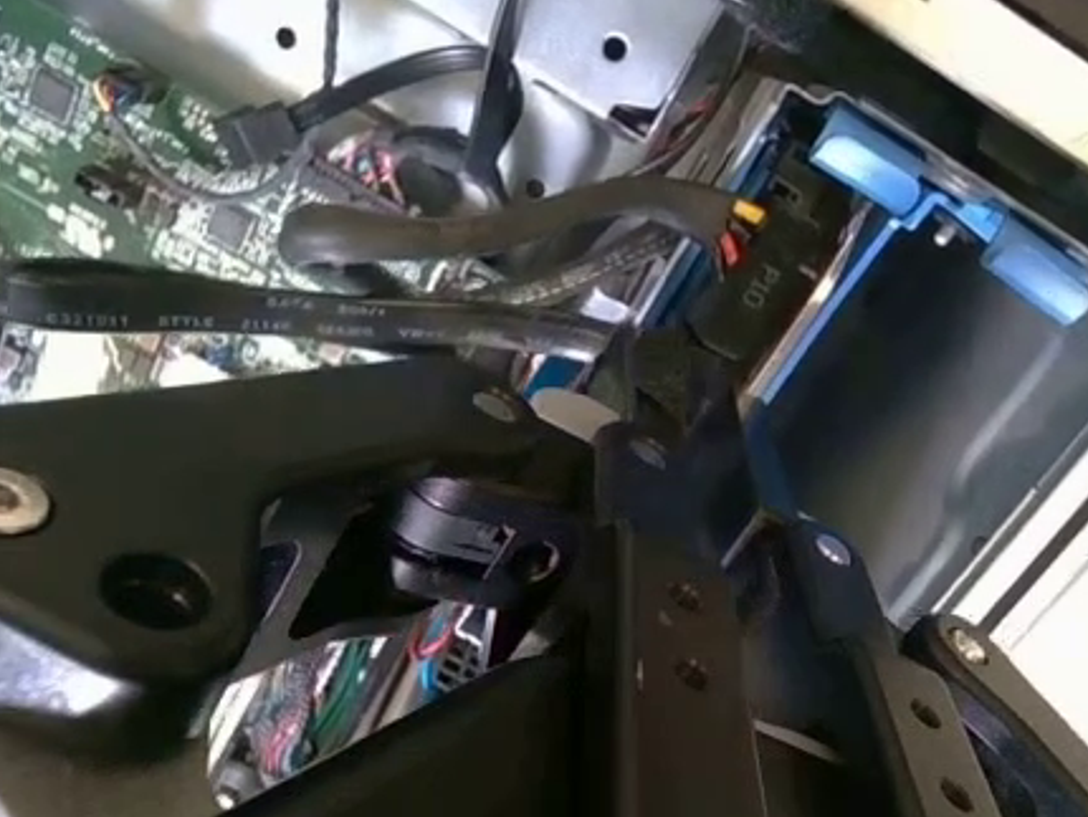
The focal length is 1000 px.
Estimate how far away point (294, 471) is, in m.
0.085
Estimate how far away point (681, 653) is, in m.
0.084
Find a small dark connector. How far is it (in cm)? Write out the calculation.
Position in the image: (259, 132)
Edge pixels: (223, 147), (295, 123)
Apparent span = √((295 - 223)² + (147 - 123)²) = 76 px
Actual span ≈ 1.9 cm
Distance = focal length · actual span / apparent span = 1000 · 1.9 / 76 = 25.0 cm
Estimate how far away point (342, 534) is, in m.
0.100
